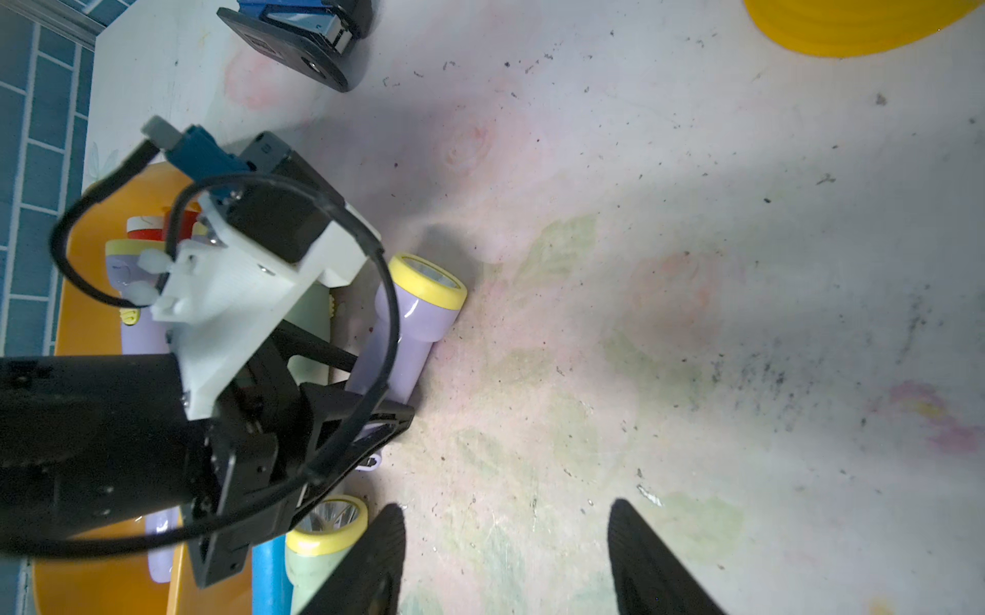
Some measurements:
Ignoring left-right and up-down, how far ahead of the fingers along the tool axis is the stapler?
[A] 17.5 cm [B] 25.9 cm [C] 38.4 cm [D] 11.8 cm
[B] 25.9 cm
lateral offset of the stapler from the gripper fingers?
[A] 14.9 cm to the right [B] 14.9 cm to the left
[B] 14.9 cm to the left
